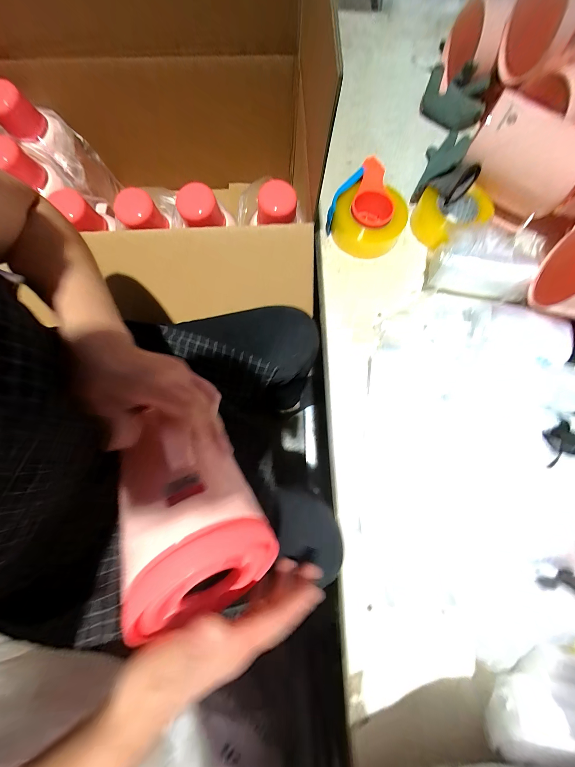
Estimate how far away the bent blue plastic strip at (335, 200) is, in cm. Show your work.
Edge pixels: (362, 166), (325, 232)
Real span ≈ 13.7 cm
Span in the image = sqrt((362 - 325)^2 + (232 - 166)^2) = 76 px
Focal length ≈ 250 px
Depth = focal length * real span / span in the image = 250 * 13.7 / 76 = 45.1 cm
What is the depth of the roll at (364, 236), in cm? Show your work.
Edge pixels: (331, 220), (407, 220)
Real span ≈ 14.0 cm
Span in the image = 407 - 331 = 76 px
Depth = focal length * real span / span in the image = 250 * 14.0 / 76 = 46.1 cm
